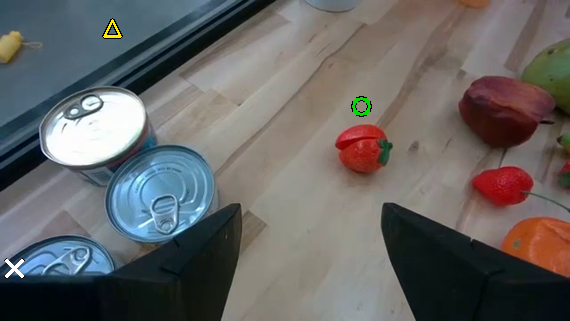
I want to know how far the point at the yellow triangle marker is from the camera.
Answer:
160.8 centimeters
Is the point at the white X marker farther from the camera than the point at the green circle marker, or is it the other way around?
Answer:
the point at the green circle marker
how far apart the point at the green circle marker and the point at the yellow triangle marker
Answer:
180.6 centimeters
